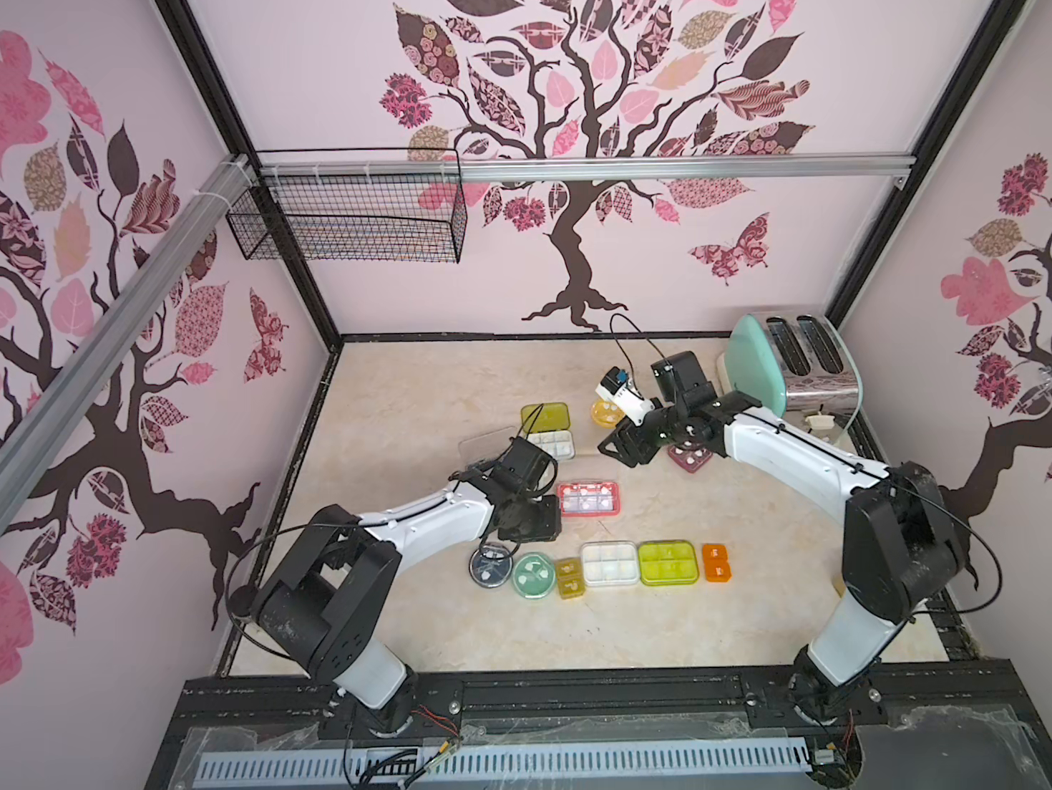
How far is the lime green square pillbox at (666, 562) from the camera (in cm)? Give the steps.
True size ≈ 10.2 cm
Opposite edges: (636, 562), (696, 562)
Size in the image = 696 - 636 = 60 px
Focal length ≈ 520 px
Distance from the camera = focal length × true size / size in the image = 520 × 10.2 / 60 = 88.4 cm
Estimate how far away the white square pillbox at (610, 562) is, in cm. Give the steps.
True size ≈ 9.6 cm
Opposite edges: (582, 562), (639, 562)
Size in the image = 639 - 582 = 57 px
Distance from the camera = focal length × true size / size in the image = 520 × 9.6 / 57 = 87.6 cm
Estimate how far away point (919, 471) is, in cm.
49.2
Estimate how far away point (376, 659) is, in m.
0.573
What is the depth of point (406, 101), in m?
0.869
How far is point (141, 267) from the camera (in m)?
0.694
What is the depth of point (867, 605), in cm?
50.9
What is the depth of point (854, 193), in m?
1.037
